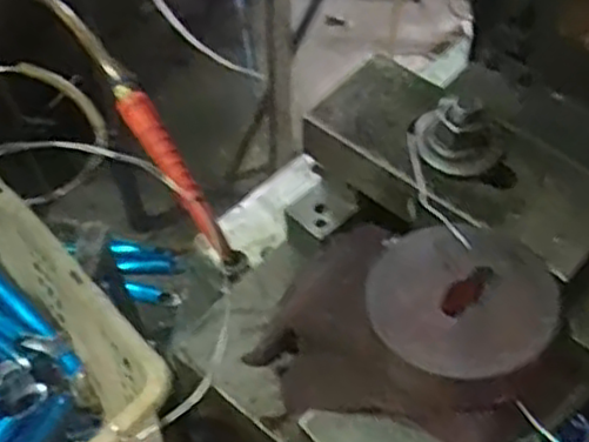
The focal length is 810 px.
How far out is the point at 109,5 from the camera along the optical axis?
126.2 centimetres

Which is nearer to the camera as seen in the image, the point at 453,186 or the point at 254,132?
the point at 453,186

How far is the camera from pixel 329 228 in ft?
1.949

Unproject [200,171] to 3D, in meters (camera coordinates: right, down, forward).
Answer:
(-0.193, -0.103, 1.656)

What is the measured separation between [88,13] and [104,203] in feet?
1.267

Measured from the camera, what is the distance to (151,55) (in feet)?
5.987

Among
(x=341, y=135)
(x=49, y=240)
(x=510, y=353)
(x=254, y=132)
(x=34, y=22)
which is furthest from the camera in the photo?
(x=254, y=132)

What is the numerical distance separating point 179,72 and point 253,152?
0.372m

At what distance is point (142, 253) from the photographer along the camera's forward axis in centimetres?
147.4

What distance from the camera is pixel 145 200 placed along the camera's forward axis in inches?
58.87

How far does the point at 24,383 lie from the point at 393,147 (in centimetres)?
34.7

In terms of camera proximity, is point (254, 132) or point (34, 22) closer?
point (34, 22)

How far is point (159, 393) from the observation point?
1.684 feet

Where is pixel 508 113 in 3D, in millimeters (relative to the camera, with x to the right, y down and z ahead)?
(184, -93, 702)

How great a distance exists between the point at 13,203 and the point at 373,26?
1361 mm

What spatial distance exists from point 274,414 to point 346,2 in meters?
1.397

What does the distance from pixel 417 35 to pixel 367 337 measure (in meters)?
1.509

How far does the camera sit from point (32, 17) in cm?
88.0

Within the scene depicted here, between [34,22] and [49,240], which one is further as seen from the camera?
[34,22]

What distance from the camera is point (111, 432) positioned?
0.494m

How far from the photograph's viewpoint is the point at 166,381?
518mm

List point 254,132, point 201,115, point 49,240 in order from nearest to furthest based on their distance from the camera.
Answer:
point 49,240 → point 254,132 → point 201,115

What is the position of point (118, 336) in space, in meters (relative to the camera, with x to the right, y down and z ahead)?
(-0.119, 0.078, 0.540)
